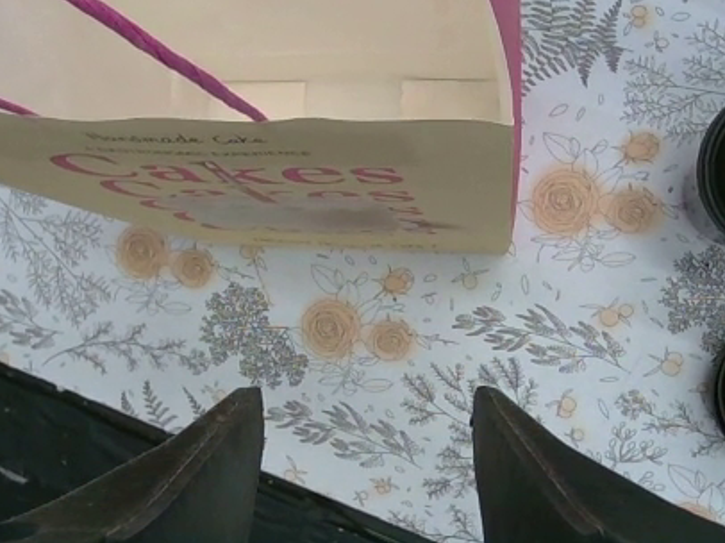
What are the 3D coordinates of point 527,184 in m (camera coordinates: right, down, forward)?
(0.105, -0.055, 0.448)

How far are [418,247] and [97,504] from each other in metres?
0.38

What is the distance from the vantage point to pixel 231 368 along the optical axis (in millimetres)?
483

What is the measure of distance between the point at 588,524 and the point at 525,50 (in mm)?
419

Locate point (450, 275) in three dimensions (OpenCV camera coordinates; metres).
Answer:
(0.057, 0.003, 0.455)

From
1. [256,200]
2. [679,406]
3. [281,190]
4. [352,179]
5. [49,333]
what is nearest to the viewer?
[352,179]

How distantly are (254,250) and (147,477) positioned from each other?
1.294ft

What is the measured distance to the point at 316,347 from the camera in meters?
0.47

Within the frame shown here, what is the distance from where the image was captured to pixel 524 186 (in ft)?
1.47

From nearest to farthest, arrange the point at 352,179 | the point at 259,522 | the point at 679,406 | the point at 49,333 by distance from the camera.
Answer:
the point at 352,179, the point at 679,406, the point at 259,522, the point at 49,333

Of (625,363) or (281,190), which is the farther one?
(625,363)

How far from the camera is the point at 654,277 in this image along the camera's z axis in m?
0.43

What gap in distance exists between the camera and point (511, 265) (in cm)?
44.8

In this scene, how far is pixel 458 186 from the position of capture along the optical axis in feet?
0.87

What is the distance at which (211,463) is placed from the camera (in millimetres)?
102

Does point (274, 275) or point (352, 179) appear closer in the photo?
point (352, 179)

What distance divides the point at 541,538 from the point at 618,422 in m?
0.38

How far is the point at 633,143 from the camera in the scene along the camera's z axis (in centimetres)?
43.6

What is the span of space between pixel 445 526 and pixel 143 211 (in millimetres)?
272

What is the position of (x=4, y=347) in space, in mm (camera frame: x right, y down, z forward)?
(-266, 57, 520)

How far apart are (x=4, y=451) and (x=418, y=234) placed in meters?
0.36

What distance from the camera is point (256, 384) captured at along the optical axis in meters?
0.48

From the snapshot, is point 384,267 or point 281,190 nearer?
point 281,190
